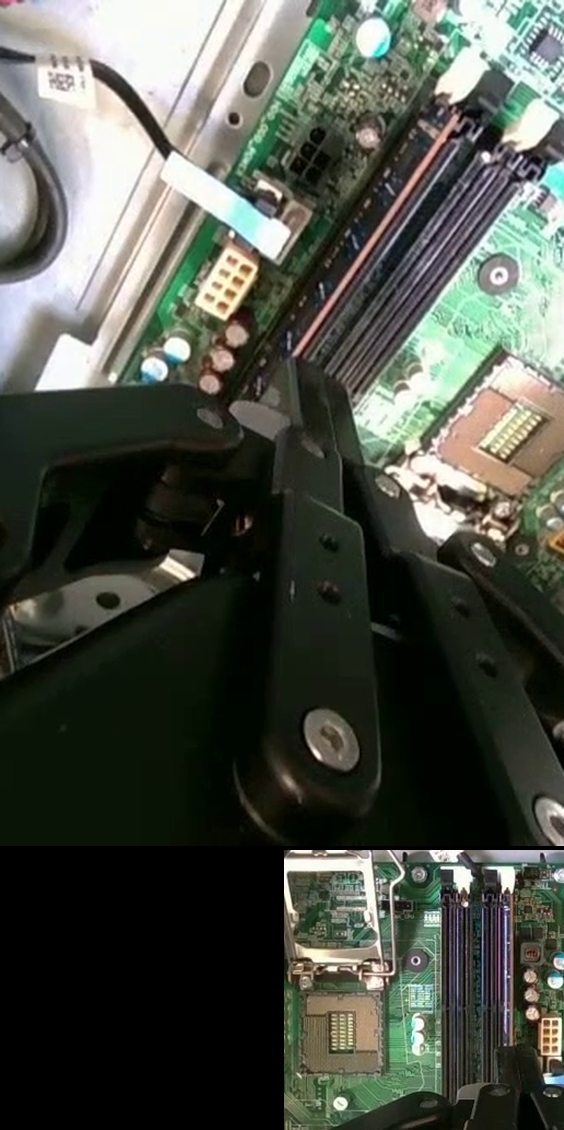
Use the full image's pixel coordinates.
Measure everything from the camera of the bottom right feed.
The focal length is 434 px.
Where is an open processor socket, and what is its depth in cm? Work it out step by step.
Location: (342, 1033)
Edge pixels: (341, 993), (341, 1072)
Span in pixels = 1072 - 993 = 79 px
Real span ≈ 4.1 cm
Depth = focal length × real span / span in pixels = 434 × 4.1 / 79 = 22.5 cm
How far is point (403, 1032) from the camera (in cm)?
22.3
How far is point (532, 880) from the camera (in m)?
0.221
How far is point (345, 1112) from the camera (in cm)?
22.3
